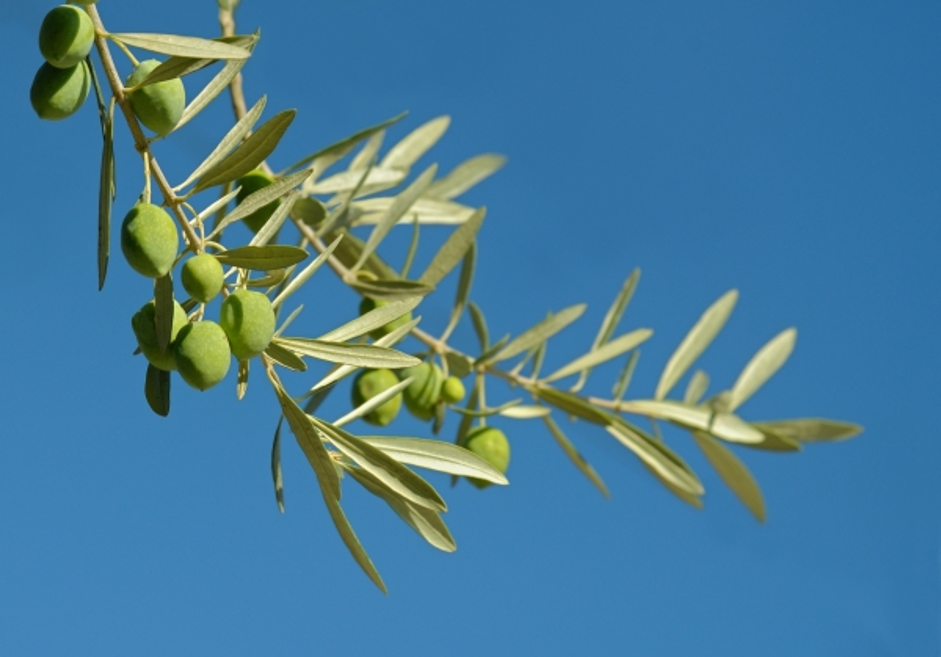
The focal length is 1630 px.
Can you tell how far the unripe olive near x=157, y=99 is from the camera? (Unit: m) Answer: 0.47
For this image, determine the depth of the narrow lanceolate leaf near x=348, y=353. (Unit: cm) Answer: 52
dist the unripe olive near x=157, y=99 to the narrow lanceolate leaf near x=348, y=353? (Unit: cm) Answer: 10
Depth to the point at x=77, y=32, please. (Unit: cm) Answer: 45
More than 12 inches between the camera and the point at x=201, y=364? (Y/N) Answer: Y.
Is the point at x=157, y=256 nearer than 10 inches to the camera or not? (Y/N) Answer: N.
